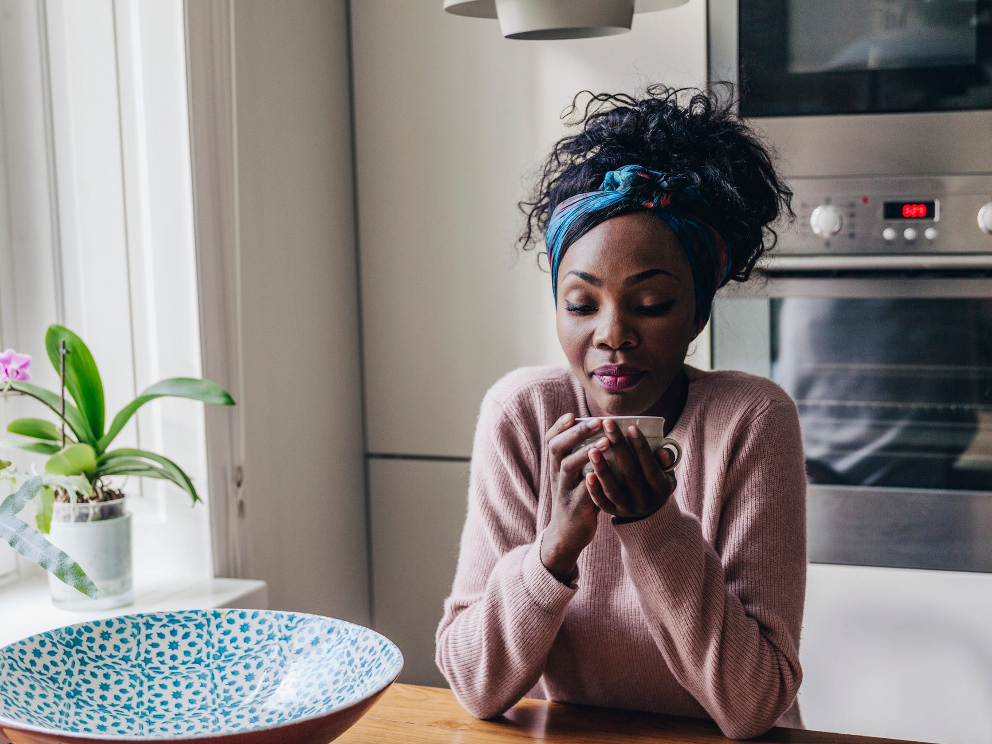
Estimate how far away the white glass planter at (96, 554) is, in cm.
136.2
